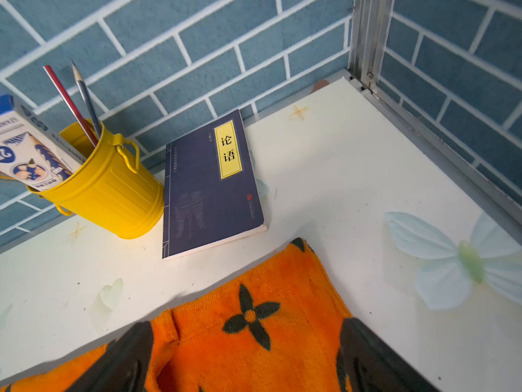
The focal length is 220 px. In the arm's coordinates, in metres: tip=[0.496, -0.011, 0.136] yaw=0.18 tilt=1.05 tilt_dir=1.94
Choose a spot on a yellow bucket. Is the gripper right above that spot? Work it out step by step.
Yellow bucket: pixel (106, 197)
Going straight down, the gripper lands at: (283, 340)
Error right in the image ≈ -0.171 m
Error up in the image ≈ 0.125 m
Image right, in the arm's axes = (cos(yaw), sin(yaw)) = (cos(0.18), sin(0.18)) = (0.984, 0.179)
Image up, in the arm's axes = (-sin(yaw), cos(yaw)) = (-0.179, 0.984)
Move = error right × image right + error up × image up = -0.171 × (0.984, 0.179) + 0.125 × (-0.179, 0.984) = (-0.191, 0.092) m
New position = tip + move = (0.496, -0.011) + (-0.191, 0.092) = (0.305, 0.081) m
Distance to move = √((-0.191)² + 0.092²) = 0.212 m
Lined up (within 0.02 m)? 0.212 ≥ 0.02, so no
